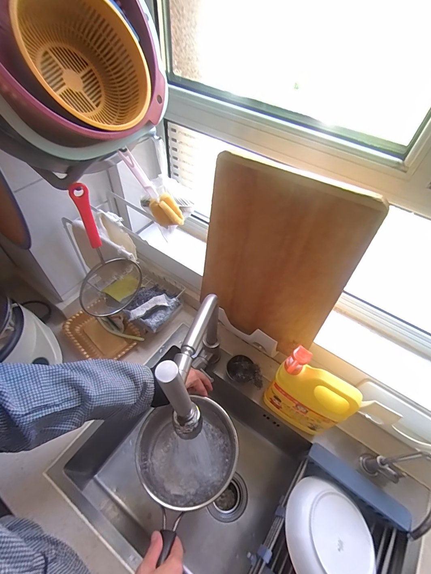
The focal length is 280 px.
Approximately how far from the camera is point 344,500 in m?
0.58

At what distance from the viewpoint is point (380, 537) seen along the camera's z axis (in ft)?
1.91

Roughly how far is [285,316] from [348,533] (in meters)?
0.43

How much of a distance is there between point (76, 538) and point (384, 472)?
0.61m

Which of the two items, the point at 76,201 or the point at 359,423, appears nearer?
the point at 76,201

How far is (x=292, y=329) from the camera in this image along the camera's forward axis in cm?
60.0

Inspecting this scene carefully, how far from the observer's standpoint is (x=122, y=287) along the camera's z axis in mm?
786

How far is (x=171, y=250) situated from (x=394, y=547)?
880mm

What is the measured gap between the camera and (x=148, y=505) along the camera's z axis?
2.296ft

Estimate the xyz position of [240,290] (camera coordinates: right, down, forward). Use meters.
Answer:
(0.057, 0.008, 0.627)

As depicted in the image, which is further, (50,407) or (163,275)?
(163,275)

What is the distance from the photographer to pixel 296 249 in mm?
500

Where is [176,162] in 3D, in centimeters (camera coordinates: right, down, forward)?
(-10.5, -33.8, 75.2)

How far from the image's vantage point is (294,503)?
1.831 feet

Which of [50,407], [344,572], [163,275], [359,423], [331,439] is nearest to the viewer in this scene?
[50,407]

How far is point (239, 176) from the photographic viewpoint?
19.42 inches

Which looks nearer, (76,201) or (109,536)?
(76,201)

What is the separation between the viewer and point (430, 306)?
63.0 centimetres

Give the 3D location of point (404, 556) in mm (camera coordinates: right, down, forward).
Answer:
(359, 511, 524)

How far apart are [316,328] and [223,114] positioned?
472 mm

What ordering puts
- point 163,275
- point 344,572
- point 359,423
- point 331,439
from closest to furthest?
point 344,572
point 359,423
point 331,439
point 163,275

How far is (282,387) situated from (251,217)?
0.34 meters

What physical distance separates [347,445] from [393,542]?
17.8cm
